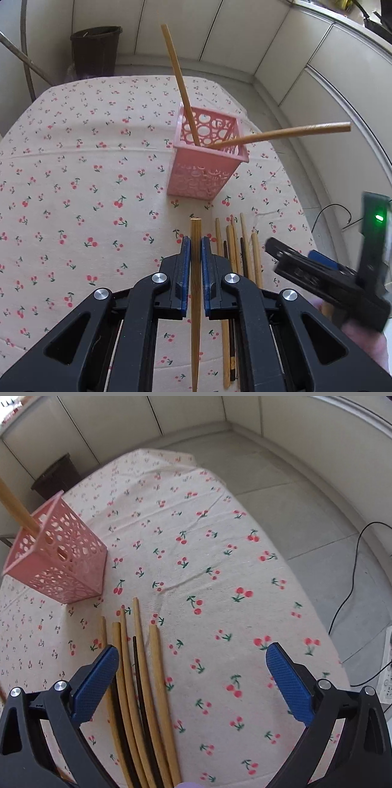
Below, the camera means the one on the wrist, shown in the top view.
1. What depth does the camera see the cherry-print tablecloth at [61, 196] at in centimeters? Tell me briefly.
The depth is 20.6 cm.
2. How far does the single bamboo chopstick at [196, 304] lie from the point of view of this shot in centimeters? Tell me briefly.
11.2 cm or so.
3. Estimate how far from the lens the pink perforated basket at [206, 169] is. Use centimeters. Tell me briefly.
Its depth is about 20.1 cm.
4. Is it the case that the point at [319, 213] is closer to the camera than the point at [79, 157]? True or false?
false
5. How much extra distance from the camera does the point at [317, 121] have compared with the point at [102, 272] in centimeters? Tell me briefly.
Just about 48.8 cm.
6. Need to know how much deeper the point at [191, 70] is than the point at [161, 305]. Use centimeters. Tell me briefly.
93.5 cm, approximately.
